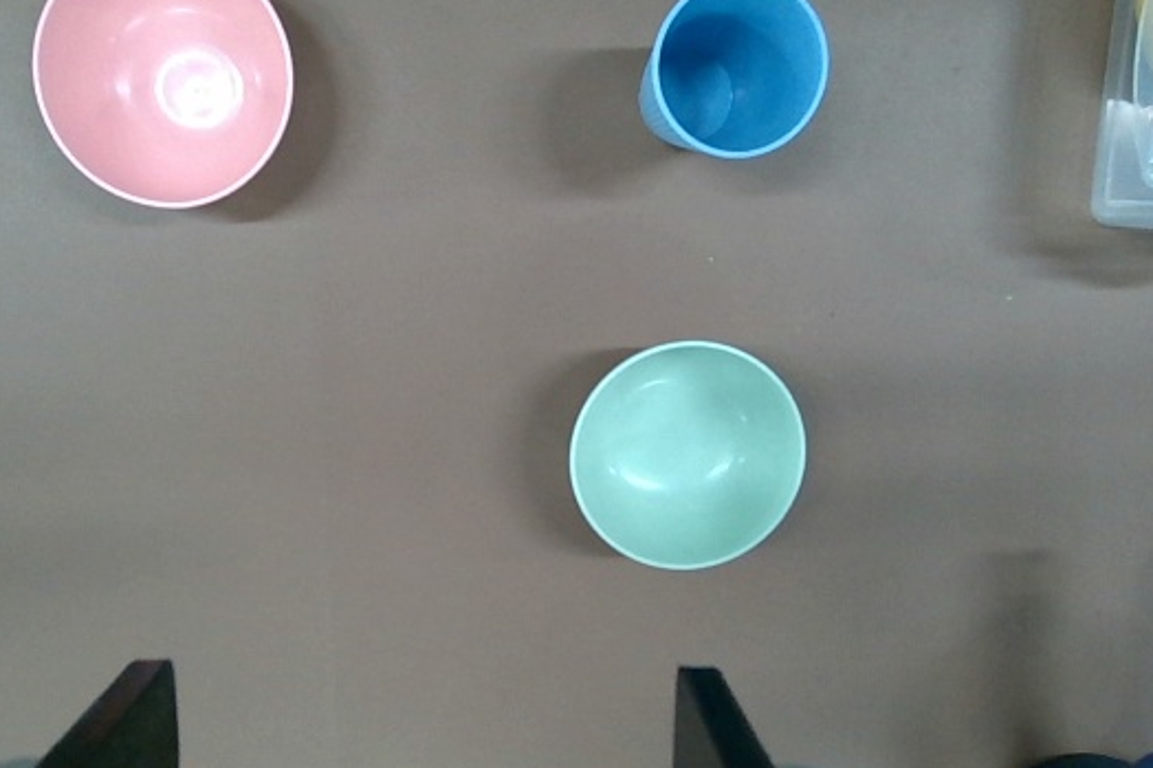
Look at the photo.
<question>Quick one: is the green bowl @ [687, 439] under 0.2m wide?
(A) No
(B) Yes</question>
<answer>(B) Yes</answer>
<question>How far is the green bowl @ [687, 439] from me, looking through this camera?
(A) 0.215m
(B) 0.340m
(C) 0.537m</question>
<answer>(C) 0.537m</answer>
